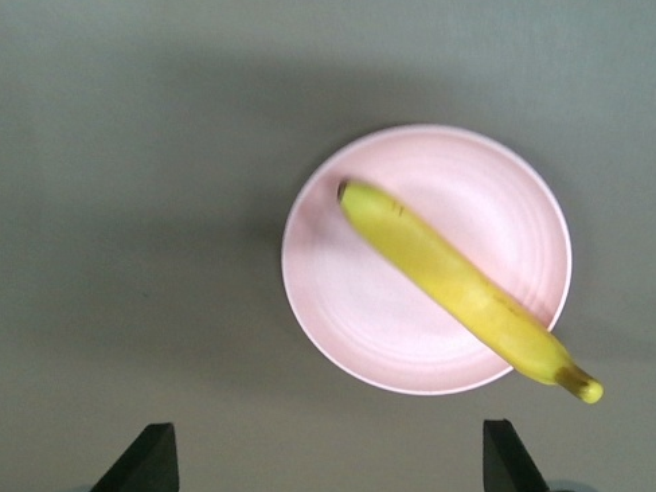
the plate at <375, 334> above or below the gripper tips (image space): above
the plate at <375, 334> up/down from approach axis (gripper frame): down: 4 centimetres
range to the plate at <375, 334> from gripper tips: 23 centimetres
